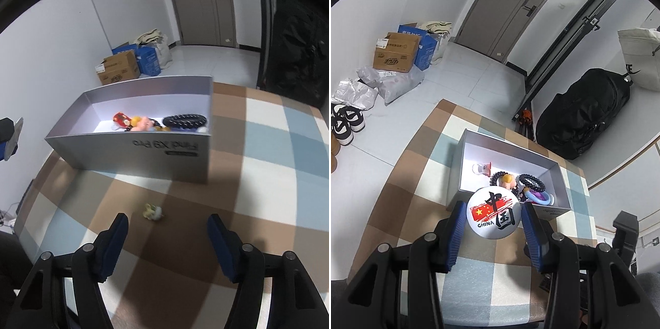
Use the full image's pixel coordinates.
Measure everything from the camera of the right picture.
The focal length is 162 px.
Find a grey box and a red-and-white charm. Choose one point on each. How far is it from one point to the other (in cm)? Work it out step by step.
Grey box: pixel (509, 145), depth ≈ 24.5 cm
Red-and-white charm: pixel (494, 212), depth ≈ 11.5 cm
Difference across the image ≈ 7.0 cm
Depth difference = 24.5 - 11.5 = 13.0 cm
Straight-line distance = sqrt(difference across the image^2 + depth difference^2) = sqrt(7.0^2 + 13.0^2) = 14.8 cm
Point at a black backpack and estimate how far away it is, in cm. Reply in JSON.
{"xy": [585, 116], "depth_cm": 47.0}
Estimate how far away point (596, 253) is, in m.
0.061
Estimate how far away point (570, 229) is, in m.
0.289
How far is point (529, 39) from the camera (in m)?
1.700
